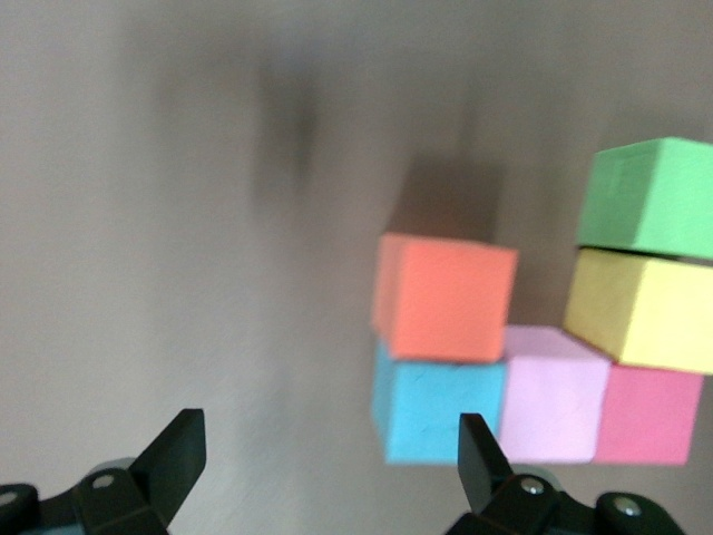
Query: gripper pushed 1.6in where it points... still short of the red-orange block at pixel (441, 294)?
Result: yes
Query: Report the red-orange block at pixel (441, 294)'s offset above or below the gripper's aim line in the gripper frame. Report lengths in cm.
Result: 4.5cm up
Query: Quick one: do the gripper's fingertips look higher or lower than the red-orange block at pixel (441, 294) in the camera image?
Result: lower
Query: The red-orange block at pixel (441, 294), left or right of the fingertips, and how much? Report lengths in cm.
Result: 5.2cm to the right
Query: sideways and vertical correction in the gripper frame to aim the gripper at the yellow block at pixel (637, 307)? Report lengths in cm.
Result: 16.3cm to the right, then 3.7cm up
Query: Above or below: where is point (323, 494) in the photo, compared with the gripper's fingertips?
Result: below
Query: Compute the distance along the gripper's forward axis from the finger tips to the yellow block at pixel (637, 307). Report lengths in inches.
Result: 3.0in
